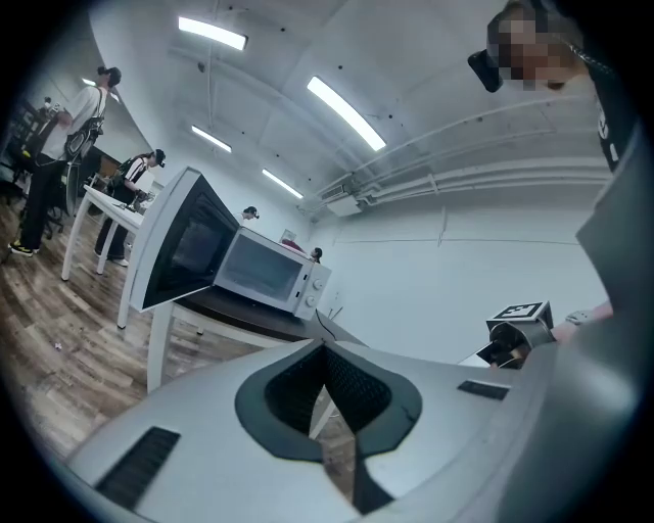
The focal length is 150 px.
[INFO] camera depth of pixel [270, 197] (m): 4.61
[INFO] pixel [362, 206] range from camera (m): 3.38
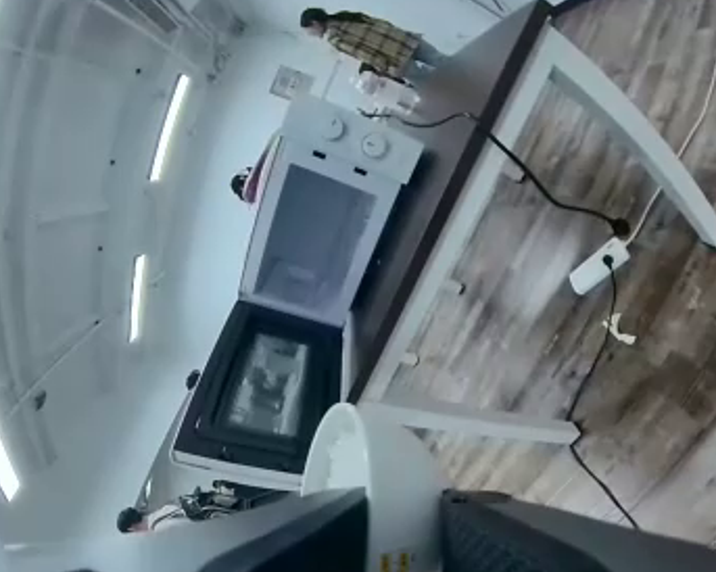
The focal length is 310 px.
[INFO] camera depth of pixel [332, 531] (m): 0.07
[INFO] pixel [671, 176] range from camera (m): 0.44
